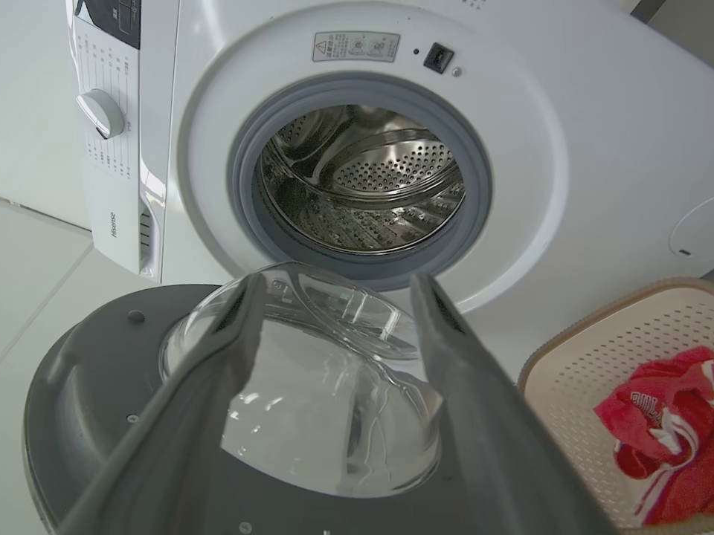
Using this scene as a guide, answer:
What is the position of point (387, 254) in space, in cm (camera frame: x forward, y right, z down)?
(62.3, 4.8, -2.2)

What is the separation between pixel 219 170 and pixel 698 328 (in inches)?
24.70

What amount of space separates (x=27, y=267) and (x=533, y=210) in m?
1.853

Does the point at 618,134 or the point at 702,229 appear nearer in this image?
the point at 618,134

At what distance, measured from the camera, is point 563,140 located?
38.2 cm

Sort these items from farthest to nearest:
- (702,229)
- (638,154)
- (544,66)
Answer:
(702,229), (638,154), (544,66)

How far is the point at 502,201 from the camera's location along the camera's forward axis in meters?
0.460

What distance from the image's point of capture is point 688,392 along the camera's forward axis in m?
0.390

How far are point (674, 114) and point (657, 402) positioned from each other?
1.143 feet

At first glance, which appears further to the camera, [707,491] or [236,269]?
[236,269]

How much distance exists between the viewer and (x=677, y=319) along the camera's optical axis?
18.08 inches

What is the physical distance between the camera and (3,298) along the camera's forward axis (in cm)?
132.4

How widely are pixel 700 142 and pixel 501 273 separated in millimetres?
254

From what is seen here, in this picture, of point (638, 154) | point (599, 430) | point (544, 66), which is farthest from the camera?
point (599, 430)

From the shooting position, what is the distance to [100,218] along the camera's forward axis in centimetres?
55.4

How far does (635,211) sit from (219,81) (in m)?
0.486

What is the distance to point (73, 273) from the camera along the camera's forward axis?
1.421 m

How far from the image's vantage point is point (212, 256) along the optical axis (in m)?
0.565

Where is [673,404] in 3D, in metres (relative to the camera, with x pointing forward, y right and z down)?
(0.386, 0.321, 0.140)

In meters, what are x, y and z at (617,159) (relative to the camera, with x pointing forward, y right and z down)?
(0.390, 0.267, -0.111)

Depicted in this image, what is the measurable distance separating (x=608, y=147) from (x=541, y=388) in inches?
14.02

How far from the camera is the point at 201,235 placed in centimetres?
54.2

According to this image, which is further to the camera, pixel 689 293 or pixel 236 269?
pixel 236 269
